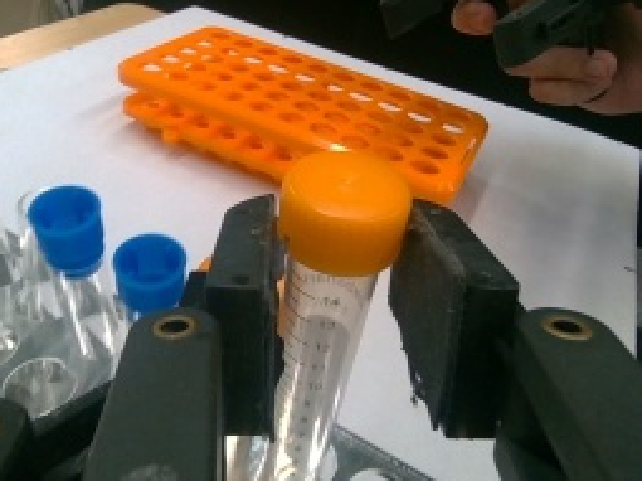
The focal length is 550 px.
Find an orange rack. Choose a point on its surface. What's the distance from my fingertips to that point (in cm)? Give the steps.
Where the fingertips would meet: pixel (327, 244), depth: about 11.2 cm
Orange rack: pixel (240, 99), depth: about 37.1 cm
Forward = object depth - fingertip depth = 37.1 - 11.2 = 25.9 cm
Right of the fingertips: about -3.6 cm
Down from the fingertips: about -9.3 cm
Distance = sqrt(forward^2 + right^2 + down^2) = sqrt(25.9^2 + (-3.6)^2 + (-9.3)^2) = 27.8 cm
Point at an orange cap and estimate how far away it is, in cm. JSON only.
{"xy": [326, 202], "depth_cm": 8.8}
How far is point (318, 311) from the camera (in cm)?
9.7
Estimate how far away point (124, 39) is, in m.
0.547
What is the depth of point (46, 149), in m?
0.374
